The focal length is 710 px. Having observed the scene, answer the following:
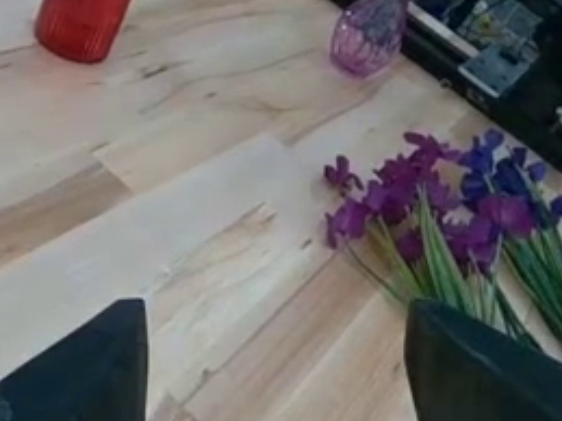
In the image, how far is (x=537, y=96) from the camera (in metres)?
0.738

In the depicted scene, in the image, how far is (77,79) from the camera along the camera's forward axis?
432 mm

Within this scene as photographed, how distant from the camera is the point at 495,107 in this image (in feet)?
2.463

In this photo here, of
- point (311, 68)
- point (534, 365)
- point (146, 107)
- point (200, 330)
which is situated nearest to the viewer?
point (534, 365)

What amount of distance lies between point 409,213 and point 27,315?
269mm

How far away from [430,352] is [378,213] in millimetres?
373

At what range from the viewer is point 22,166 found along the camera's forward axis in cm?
35.1

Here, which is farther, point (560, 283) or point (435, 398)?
point (560, 283)

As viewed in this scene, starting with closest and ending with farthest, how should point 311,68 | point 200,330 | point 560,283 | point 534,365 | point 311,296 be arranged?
point 534,365 < point 200,330 < point 311,296 < point 560,283 < point 311,68

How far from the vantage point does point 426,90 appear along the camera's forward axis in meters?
0.720

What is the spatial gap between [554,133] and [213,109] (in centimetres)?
41.6

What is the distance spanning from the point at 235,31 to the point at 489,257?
0.933 feet

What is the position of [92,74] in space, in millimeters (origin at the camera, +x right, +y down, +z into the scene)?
(-122, -87, 443)

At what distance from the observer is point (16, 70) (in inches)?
15.96

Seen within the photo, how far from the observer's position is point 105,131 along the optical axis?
0.408 metres

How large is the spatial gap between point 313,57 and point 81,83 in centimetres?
26.5

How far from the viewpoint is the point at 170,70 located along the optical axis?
498 millimetres

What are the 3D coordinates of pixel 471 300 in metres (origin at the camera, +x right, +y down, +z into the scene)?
(0.114, 0.055, 0.439)

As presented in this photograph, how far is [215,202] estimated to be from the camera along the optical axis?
414 mm

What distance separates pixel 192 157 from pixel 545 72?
44.7 cm

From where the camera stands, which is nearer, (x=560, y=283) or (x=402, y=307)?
(x=402, y=307)

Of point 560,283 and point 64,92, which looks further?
point 560,283

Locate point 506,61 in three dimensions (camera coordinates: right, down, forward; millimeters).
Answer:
(263, -175, 856)
